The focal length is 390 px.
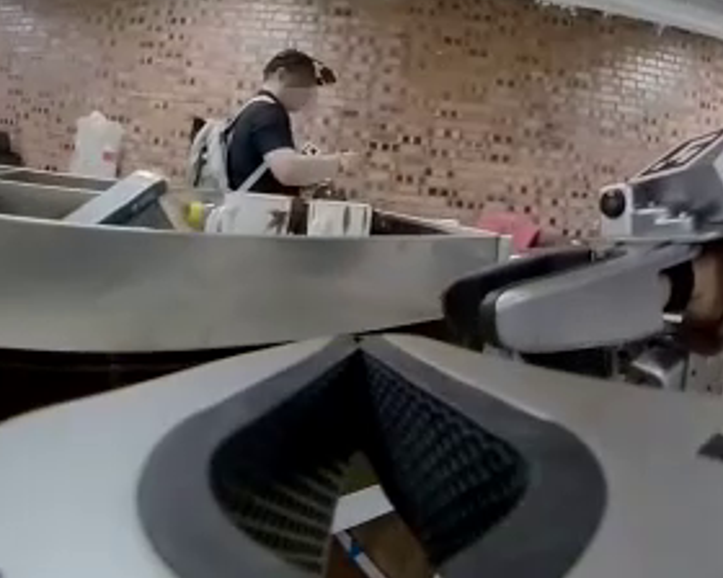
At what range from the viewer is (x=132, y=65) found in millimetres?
1961

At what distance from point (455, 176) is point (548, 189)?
608 mm

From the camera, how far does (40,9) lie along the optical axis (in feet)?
5.901

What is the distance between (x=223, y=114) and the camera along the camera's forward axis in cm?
207.8

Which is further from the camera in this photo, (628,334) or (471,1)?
(471,1)

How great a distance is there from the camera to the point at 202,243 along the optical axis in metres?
0.231

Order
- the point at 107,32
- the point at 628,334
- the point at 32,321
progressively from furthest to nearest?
the point at 107,32, the point at 32,321, the point at 628,334

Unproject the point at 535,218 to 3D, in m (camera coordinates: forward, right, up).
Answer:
(2.318, 1.083, 0.391)

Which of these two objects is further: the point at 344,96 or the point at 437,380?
the point at 344,96

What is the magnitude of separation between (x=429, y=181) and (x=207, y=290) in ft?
7.092

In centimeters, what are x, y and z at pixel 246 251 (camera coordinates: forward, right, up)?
(24.8, -7.4, 2.2)

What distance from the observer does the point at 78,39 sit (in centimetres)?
188.6

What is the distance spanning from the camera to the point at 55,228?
180mm

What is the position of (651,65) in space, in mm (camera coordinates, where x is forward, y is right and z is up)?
(2056, 2067, 1354)

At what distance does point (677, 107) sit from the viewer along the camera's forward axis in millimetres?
2126

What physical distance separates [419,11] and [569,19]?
3.409ft

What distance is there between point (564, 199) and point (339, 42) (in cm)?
172.7

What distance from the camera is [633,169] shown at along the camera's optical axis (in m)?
2.242

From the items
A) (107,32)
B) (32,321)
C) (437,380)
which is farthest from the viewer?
(107,32)

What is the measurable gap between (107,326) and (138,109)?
8.131 ft

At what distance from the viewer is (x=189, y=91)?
79.80 inches

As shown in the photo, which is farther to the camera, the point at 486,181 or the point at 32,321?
the point at 486,181

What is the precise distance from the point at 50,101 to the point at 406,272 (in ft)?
9.763
